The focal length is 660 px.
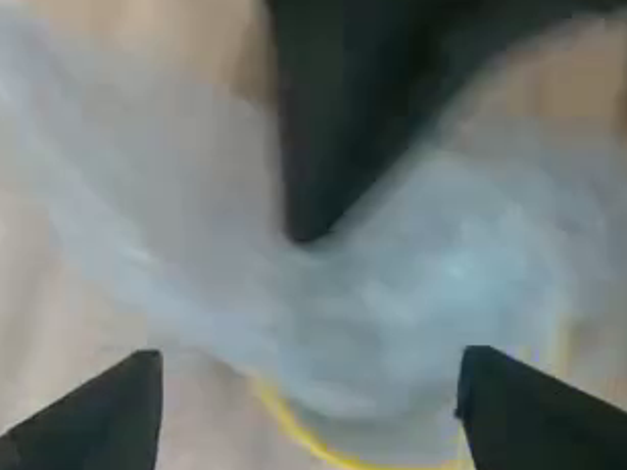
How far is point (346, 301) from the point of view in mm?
266

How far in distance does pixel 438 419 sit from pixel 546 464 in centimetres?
20.0

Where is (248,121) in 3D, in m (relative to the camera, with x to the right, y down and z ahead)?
(-0.027, -0.046, 0.270)

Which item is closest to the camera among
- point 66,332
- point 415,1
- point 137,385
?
point 137,385

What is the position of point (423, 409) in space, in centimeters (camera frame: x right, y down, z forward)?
(4.4, 7.1, 27.3)

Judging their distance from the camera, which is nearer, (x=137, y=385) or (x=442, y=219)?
(x=137, y=385)

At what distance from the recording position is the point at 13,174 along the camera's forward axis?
0.803 ft

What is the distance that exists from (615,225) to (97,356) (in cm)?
23.1

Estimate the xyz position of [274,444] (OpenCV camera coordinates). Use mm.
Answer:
(-16, 84, 262)

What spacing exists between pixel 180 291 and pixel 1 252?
0.070 meters

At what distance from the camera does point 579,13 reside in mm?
134

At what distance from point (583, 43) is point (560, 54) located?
1.3cm

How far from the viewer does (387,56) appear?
134mm

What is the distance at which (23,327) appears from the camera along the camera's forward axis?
9.49 inches

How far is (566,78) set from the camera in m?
0.309

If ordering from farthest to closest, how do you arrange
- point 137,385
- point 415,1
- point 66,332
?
point 66,332
point 415,1
point 137,385

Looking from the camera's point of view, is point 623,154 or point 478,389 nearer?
point 478,389

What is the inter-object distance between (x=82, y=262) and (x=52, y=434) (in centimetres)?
19.0

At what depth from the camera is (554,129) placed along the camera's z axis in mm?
306

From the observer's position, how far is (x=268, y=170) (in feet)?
0.885

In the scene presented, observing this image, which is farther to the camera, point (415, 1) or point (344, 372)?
point (344, 372)

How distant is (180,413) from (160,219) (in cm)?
7.7

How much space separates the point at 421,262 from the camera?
0.279 meters
